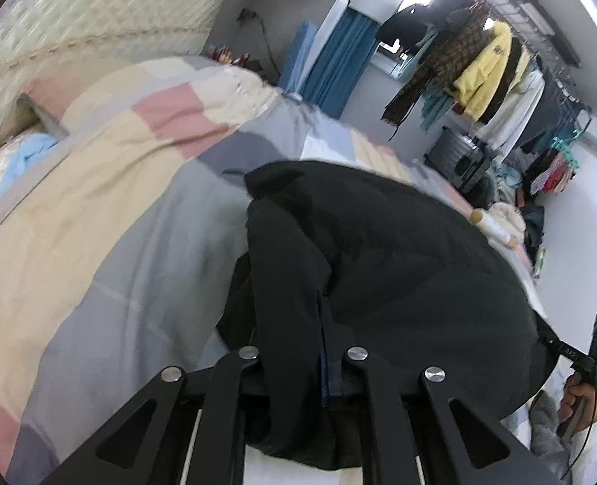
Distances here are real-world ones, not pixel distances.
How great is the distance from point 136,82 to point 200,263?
1.151ft

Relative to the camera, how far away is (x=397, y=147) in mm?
2210

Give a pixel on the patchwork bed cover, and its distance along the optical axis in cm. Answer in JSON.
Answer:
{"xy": [98, 223], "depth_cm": 17.8}

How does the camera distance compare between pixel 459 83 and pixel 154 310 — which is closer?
pixel 154 310

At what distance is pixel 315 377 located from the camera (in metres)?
0.079

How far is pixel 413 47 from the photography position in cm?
122.3

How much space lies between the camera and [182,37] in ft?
1.934

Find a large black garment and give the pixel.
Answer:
(406,264)

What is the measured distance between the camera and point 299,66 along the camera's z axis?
983 millimetres

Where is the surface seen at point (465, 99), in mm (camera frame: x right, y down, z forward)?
(940, -800, 1024)

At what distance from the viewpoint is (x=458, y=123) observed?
6.090ft

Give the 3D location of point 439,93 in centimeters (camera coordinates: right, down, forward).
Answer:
(101.8, -106.9, 137.9)

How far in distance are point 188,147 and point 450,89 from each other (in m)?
1.623

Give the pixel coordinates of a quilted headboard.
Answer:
(78,21)

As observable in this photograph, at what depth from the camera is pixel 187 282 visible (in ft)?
0.610

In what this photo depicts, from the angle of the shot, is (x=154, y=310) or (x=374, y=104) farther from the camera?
(x=374, y=104)

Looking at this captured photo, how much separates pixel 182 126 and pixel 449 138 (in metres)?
2.299

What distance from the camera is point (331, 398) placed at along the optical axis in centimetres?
6.3

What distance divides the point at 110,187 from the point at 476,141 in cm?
230.8

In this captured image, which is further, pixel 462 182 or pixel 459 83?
pixel 462 182
